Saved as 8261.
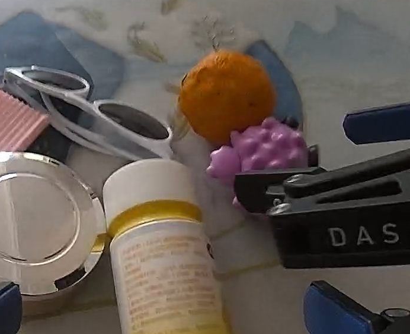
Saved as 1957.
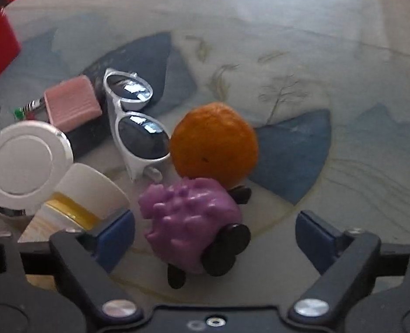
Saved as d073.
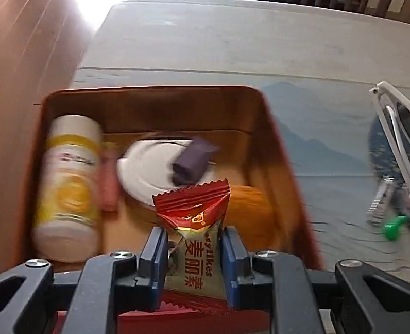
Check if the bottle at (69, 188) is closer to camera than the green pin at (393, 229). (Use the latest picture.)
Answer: Yes
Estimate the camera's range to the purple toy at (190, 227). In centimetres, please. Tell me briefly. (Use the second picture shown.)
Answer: The purple toy at (190, 227) sits about 15.8 cm away.
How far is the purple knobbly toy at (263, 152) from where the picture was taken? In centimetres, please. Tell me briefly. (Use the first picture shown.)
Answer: I'd estimate 21.6 cm.
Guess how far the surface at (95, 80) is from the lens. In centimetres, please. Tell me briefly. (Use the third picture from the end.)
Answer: That's 28.9 cm.
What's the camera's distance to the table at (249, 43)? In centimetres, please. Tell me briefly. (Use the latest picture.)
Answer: Close to 47.3 cm.
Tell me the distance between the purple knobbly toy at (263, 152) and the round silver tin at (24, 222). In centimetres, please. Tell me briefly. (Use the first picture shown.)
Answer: I'd say 11.7 cm.
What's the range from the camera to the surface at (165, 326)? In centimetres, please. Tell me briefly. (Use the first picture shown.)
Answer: I'd estimate 15.8 cm.
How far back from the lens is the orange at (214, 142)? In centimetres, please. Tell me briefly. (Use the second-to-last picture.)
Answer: Depth: 18.3 cm.
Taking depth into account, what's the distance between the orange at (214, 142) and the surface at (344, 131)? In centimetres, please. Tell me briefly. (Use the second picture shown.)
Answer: Just about 11.8 cm.
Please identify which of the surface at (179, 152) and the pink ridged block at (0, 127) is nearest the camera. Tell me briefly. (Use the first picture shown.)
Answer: It looks like the pink ridged block at (0, 127) is nearer.
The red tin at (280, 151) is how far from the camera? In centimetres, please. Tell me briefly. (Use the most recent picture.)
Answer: It's about 28.0 cm away.
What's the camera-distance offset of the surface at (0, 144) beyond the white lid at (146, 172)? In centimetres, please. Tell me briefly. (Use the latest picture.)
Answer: 97.6 cm more distance.
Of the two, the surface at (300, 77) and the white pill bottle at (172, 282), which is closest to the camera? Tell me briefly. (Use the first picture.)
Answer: Going with the white pill bottle at (172, 282).
